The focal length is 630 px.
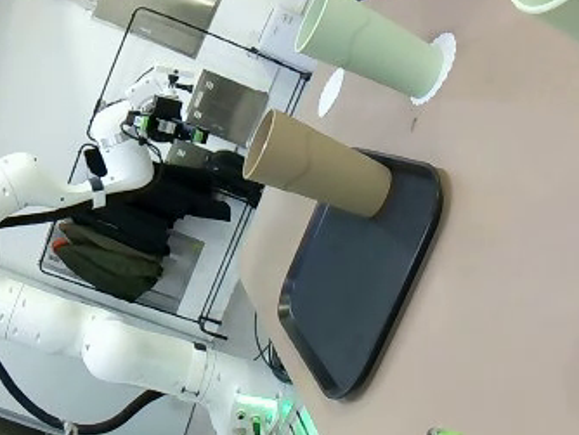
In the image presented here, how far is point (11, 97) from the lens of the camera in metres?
4.21

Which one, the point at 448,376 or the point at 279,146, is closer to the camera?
the point at 448,376

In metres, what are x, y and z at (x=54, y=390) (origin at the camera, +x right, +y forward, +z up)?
(-1.696, 4.207, -1.246)

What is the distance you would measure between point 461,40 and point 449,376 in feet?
1.28

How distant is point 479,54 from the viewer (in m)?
0.63

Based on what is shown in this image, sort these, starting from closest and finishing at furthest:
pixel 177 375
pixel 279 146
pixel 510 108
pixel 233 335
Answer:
pixel 510 108 → pixel 279 146 → pixel 177 375 → pixel 233 335

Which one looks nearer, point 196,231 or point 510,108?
point 510,108

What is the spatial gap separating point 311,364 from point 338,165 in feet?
0.76

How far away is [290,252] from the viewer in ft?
3.21

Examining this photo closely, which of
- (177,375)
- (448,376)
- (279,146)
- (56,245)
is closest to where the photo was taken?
(448,376)

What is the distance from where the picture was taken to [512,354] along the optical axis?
0.42 meters

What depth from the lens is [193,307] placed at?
4.55 meters

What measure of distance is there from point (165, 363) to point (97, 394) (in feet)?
11.59

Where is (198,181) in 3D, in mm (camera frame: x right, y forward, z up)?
(-608, 4191, 248)

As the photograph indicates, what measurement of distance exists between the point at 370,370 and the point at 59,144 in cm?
415.2

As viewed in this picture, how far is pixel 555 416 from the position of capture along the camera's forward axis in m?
0.36

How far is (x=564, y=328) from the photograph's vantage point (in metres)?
0.38

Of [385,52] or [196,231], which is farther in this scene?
[196,231]

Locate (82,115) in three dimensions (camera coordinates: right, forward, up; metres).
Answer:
(-1.471, 4.304, 0.751)

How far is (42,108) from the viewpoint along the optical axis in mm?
4254

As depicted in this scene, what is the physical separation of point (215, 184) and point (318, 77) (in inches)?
118.25

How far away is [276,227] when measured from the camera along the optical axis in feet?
3.63

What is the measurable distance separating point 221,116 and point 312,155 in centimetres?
389.3
